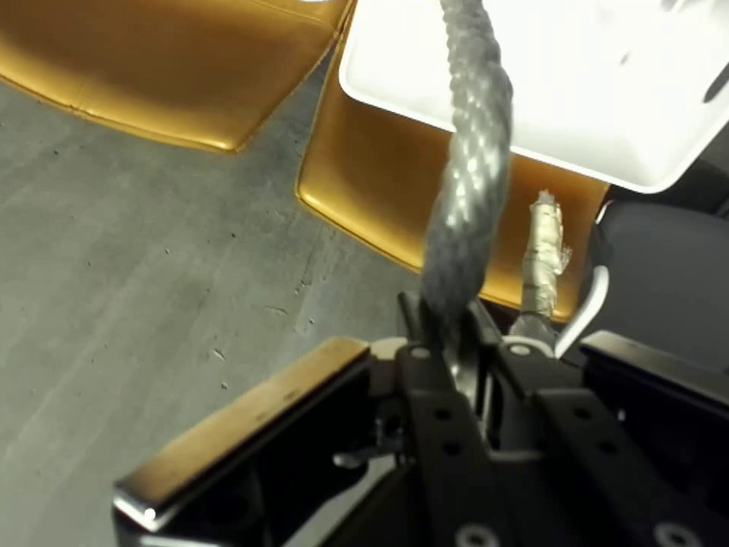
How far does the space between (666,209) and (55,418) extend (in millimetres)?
1161

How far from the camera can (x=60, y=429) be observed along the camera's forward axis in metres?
0.455

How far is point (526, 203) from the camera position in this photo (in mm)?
692

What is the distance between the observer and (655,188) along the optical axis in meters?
0.621

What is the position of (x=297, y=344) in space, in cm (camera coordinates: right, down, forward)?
(-7.3, 7.7, 60.3)

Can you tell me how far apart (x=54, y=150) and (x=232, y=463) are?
710mm

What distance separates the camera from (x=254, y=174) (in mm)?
788

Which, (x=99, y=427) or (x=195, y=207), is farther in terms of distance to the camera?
(x=195, y=207)

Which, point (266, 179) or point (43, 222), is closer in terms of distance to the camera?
point (43, 222)

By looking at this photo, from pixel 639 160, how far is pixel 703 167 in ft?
3.596

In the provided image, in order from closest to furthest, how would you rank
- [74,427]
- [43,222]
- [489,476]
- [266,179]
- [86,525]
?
[489,476] < [86,525] < [74,427] < [43,222] < [266,179]

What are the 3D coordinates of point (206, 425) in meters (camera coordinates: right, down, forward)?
(-0.029, 0.028, 0.101)

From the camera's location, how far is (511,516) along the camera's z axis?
0.254 ft

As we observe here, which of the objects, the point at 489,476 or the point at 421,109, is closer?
the point at 489,476

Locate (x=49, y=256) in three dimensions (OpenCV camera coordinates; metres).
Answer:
(-0.328, -0.018, 0.569)

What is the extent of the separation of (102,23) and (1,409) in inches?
17.13

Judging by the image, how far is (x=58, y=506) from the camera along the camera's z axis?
41.6cm

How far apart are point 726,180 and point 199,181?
147.1 cm

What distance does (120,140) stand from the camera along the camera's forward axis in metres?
0.734

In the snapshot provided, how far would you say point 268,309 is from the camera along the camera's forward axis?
24.58 inches

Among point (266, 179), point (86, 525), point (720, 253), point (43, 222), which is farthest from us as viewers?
point (720, 253)

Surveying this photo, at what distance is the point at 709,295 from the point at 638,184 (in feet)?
2.488

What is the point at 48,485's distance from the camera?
423 millimetres
